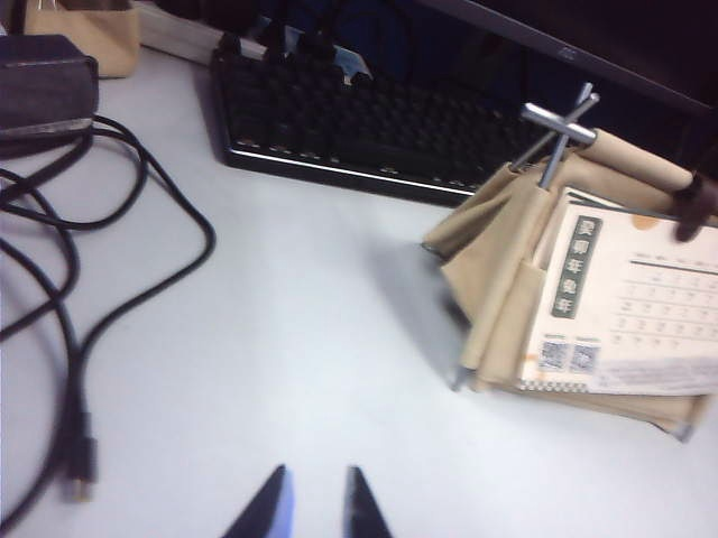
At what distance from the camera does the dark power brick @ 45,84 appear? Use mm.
Depth: 274 millimetres.

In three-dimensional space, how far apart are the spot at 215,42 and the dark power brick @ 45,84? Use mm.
Around 196 millimetres, point to point.

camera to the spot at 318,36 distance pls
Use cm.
The camera is 48.1 centimetres from the spot at 318,36.

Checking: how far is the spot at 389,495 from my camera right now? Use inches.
I'd say 9.2 inches.

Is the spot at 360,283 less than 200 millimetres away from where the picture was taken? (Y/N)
N

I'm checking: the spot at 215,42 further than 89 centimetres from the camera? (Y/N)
N

